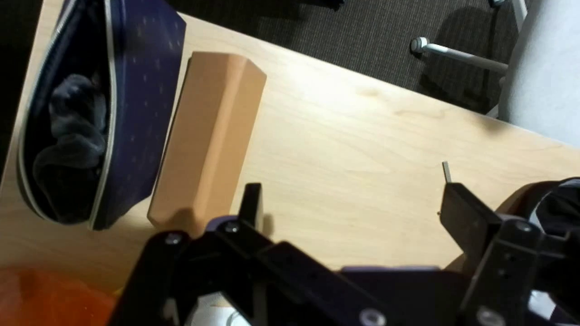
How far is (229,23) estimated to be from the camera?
3.391 feet

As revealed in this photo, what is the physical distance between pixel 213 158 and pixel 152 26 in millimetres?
105

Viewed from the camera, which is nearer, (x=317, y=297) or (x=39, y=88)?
(x=317, y=297)

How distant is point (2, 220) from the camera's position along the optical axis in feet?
0.995

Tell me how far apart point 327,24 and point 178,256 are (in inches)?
43.69

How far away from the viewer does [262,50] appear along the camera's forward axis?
326mm

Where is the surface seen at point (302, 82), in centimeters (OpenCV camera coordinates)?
(1.1, -8.3, 33.7)

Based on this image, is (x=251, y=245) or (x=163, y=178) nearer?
(x=251, y=245)

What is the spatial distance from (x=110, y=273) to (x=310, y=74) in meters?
0.279

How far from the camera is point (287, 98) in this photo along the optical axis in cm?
33.6

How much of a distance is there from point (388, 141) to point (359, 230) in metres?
0.102

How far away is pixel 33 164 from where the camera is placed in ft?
0.644

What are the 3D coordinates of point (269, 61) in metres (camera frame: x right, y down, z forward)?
(-0.022, -0.101, 0.329)

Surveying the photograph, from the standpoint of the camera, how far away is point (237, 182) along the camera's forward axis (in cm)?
33.1

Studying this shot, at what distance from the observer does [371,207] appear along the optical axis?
0.366 m

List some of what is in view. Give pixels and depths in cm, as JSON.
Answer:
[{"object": "ribbon", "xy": [79, 131], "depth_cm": 19.7}]

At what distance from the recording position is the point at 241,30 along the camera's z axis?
1.042 m

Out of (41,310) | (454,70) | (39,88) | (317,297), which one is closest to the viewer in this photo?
(317,297)
